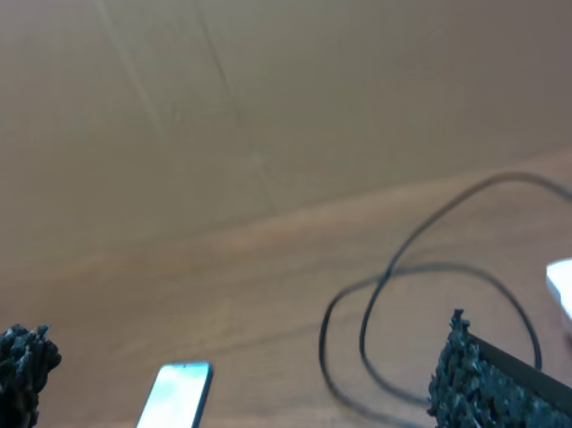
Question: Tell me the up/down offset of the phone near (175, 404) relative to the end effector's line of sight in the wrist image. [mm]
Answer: Target offset 333 mm down.

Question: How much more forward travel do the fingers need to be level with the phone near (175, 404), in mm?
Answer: 252 mm from the fingertips.

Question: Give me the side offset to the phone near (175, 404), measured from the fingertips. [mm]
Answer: It's 81 mm left.

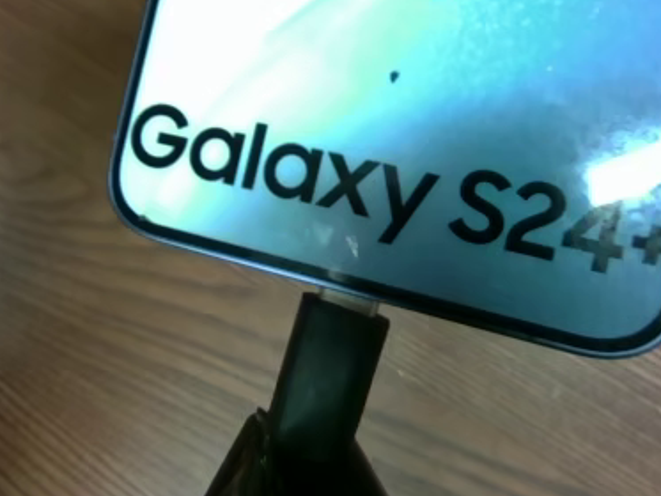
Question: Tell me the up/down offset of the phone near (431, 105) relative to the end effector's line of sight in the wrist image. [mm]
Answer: Target offset 56 mm up.

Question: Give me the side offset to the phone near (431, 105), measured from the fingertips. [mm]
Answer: It's 15 mm right.

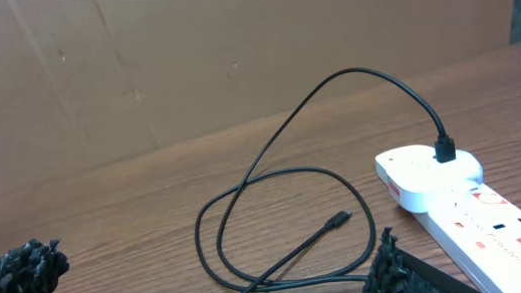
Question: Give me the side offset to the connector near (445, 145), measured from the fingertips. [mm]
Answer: It's 195 mm right.

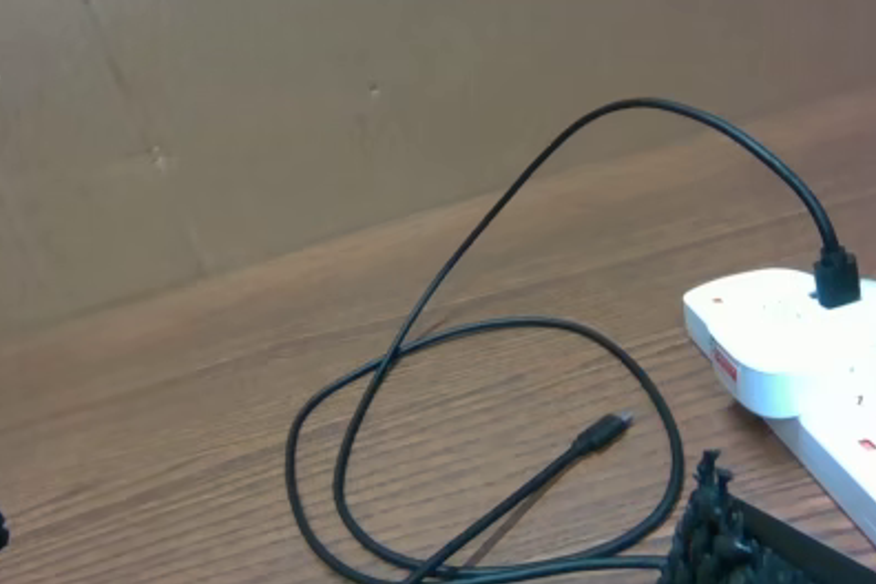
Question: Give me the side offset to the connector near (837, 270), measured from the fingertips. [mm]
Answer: It's 195 mm right.

